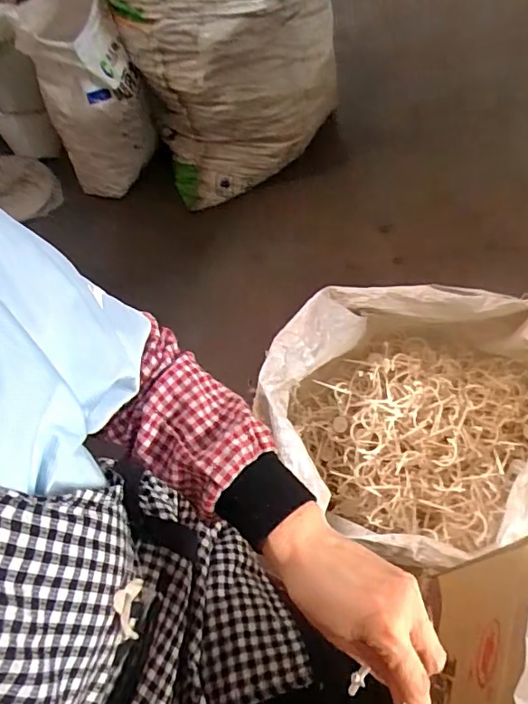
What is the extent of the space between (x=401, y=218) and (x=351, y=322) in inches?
23.08

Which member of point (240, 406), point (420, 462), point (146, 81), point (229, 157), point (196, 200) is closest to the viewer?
point (240, 406)

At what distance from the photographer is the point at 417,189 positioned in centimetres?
150.4

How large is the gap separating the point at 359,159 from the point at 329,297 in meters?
0.615

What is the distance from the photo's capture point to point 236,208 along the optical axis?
4.768 feet

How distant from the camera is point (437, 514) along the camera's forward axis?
108.3 centimetres

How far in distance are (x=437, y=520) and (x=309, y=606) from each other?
85.9 cm

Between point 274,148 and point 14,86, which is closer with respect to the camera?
point 14,86

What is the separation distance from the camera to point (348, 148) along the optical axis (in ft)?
4.783

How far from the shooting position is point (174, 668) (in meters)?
0.415

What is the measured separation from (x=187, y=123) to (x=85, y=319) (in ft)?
3.645

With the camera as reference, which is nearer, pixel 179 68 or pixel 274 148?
pixel 179 68

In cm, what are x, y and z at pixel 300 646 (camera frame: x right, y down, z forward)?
(3.2, 25.6, 44.1)

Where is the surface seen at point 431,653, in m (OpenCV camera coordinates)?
(0.105, 0.189, 0.318)

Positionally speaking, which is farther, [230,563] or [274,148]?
[274,148]

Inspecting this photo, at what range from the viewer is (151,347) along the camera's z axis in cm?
40.2

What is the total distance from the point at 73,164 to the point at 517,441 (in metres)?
1.210

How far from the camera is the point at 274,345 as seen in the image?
994 mm

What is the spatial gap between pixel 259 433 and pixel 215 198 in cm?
124.8

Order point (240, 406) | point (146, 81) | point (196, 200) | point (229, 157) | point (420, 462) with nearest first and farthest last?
point (240, 406) < point (420, 462) < point (146, 81) < point (229, 157) < point (196, 200)

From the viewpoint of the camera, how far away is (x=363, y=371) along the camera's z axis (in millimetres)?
1126

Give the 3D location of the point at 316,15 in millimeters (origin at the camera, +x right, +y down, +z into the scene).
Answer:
(103, -655, 1063)

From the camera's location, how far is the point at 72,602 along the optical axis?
0.281 metres
